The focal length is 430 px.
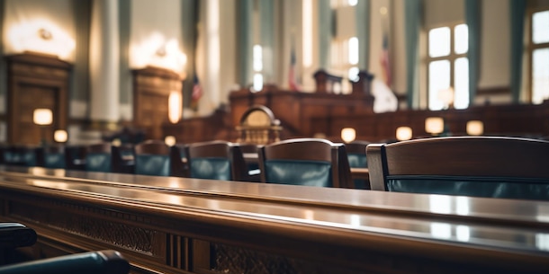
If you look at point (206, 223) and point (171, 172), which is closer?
point (206, 223)

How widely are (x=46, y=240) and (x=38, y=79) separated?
32.4 feet

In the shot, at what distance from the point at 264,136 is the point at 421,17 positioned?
8117mm

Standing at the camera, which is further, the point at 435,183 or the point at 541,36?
the point at 541,36

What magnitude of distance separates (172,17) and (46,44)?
3.70m

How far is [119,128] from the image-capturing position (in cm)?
1063

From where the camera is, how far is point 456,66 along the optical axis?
11.3 metres

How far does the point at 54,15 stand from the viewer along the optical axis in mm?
10025

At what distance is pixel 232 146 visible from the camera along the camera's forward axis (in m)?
2.18

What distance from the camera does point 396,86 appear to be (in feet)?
38.0

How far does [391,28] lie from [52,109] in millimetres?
9029

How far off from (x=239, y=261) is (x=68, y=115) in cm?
1078

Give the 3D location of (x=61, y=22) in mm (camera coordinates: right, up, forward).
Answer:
(-5056, 2736, 10126)

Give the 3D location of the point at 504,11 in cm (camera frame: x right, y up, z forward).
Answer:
(547, 300, 1017)

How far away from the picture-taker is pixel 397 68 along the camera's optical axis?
38.2 feet

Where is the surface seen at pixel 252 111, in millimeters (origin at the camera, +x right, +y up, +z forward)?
(-303, 346, 5860)

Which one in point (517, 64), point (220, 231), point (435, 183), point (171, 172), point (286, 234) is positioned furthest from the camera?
point (517, 64)

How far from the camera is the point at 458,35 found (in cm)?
1122

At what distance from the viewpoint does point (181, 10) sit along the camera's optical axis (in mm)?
12729

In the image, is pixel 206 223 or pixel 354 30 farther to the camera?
pixel 354 30

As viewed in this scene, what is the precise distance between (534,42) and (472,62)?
4.74 ft

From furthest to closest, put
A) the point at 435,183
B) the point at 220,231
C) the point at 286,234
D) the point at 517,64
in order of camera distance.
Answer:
1. the point at 517,64
2. the point at 435,183
3. the point at 220,231
4. the point at 286,234

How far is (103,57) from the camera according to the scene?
10320 millimetres
